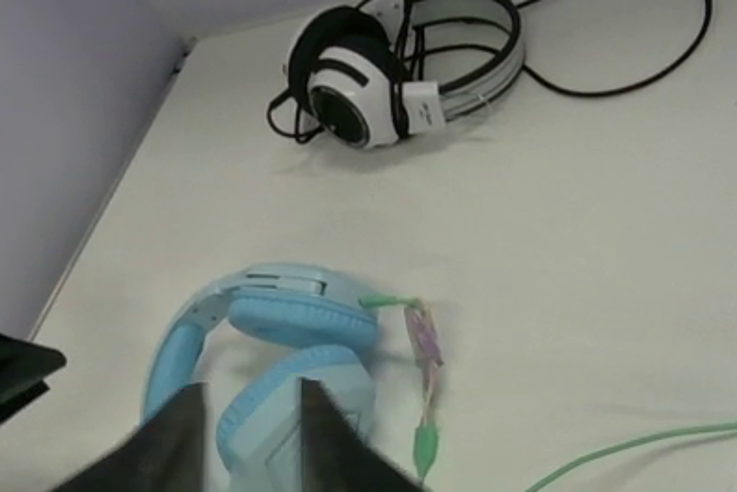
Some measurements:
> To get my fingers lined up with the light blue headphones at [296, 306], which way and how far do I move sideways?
Right by 0.019 m
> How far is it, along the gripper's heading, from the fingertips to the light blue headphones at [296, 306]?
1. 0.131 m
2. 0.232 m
2
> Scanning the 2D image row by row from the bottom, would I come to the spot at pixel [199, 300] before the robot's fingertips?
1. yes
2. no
2
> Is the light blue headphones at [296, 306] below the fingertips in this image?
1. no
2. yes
1
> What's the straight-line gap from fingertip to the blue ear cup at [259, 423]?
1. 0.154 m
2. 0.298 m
2
